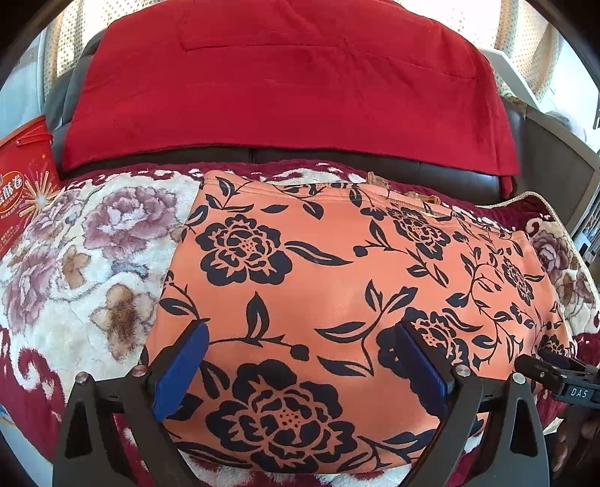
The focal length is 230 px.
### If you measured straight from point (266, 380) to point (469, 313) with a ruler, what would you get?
Approximately 0.170 meters

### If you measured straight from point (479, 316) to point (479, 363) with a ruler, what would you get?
Approximately 0.048 meters

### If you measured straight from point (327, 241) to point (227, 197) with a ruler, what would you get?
Approximately 0.107 meters

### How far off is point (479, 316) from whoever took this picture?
Approximately 0.151 meters

